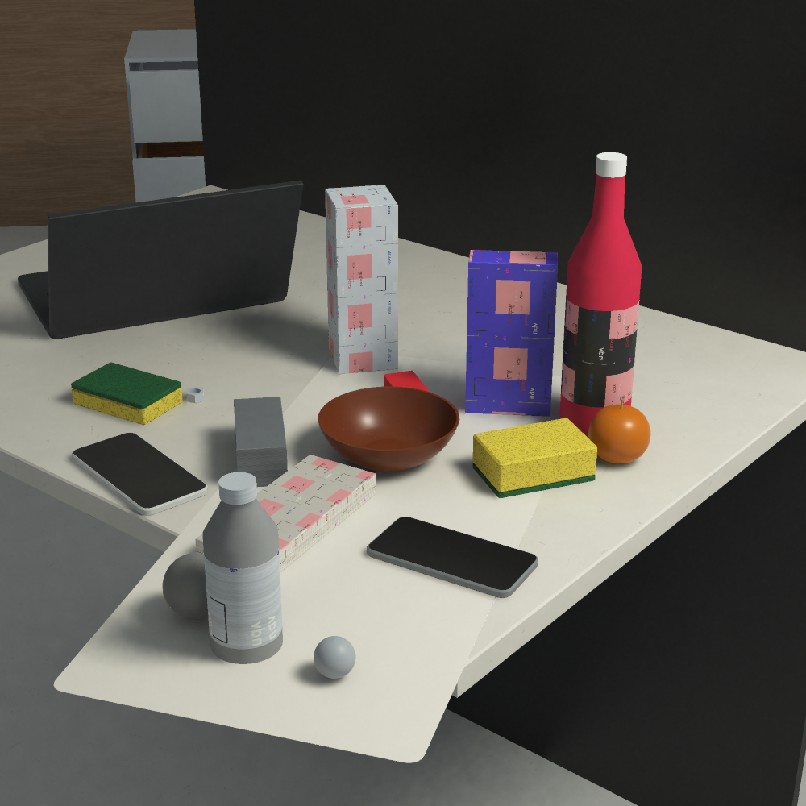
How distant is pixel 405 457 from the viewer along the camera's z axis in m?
1.448

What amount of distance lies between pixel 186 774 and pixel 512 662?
0.538 meters

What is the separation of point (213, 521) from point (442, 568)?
246 millimetres

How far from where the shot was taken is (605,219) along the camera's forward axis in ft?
4.815

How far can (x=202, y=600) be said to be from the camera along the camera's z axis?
122.9 centimetres

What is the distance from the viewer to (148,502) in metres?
1.421

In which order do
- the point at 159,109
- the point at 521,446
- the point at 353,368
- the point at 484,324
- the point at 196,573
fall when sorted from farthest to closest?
the point at 159,109 → the point at 353,368 → the point at 484,324 → the point at 521,446 → the point at 196,573

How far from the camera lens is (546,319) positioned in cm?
155.4

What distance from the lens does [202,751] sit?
2323 mm

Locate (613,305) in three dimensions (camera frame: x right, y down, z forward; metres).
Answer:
(0.215, -0.099, 1.485)

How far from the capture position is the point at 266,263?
6.038ft

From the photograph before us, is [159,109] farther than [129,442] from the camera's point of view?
Yes

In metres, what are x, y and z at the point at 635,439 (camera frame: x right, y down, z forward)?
(0.236, 0.037, 1.477)

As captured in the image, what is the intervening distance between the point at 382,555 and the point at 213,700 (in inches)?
9.56

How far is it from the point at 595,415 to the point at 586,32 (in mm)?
557

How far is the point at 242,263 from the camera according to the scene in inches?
71.74

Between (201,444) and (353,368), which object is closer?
(201,444)
